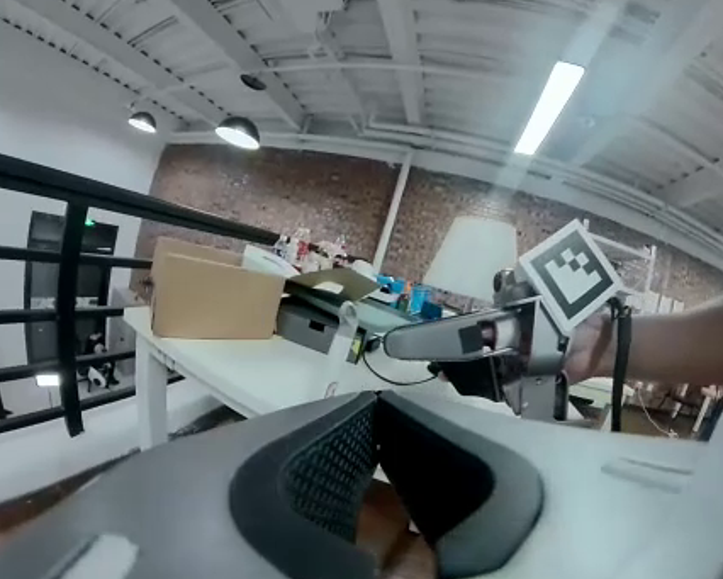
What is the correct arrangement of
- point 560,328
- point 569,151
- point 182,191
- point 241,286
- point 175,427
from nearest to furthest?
point 560,328
point 241,286
point 175,427
point 569,151
point 182,191

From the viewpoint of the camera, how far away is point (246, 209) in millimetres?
3950

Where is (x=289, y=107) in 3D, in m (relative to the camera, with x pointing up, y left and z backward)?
(2.614, 1.070, -3.137)

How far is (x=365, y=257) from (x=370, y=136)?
171.6cm

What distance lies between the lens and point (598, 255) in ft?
0.482

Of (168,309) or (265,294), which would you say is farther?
(265,294)

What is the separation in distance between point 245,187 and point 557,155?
4.727 m

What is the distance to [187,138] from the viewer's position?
4273 mm

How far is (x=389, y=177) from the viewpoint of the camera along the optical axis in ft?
10.927

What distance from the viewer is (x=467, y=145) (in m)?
2.699

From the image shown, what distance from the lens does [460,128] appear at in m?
2.877

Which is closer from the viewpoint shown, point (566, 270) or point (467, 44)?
point (566, 270)

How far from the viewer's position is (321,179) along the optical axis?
3.595m

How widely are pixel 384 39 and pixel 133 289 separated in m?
6.382

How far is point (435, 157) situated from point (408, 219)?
0.963m

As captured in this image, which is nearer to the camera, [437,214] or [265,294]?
[265,294]

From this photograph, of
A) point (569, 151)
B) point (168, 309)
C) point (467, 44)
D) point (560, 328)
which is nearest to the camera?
point (560, 328)

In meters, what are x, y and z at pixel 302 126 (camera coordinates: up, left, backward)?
(2.574, 0.951, -3.568)

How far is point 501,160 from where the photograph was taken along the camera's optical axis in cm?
281.6

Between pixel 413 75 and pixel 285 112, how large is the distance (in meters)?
2.057

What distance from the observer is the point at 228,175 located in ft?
13.384

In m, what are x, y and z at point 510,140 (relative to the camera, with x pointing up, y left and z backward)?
(1.948, -1.953, -2.745)

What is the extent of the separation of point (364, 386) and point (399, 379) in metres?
0.096
